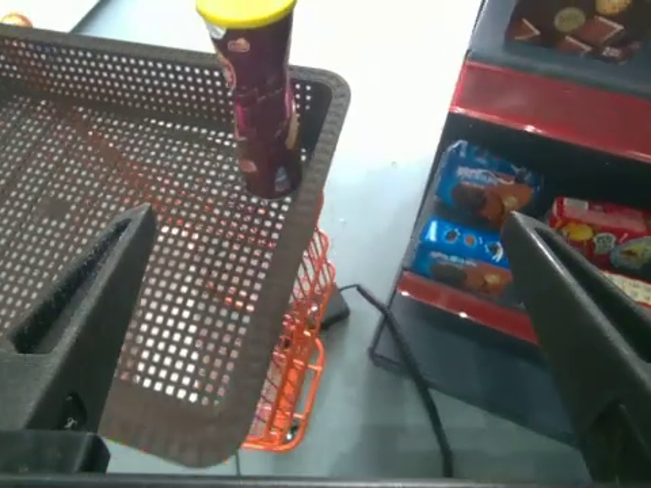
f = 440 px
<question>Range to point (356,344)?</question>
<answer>1201 mm</answer>
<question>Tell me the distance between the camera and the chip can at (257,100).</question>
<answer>322 mm</answer>
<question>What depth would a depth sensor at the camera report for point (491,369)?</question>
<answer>1114 mm</answer>
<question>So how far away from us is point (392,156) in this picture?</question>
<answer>1521 mm</answer>
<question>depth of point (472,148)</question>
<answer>748 mm</answer>
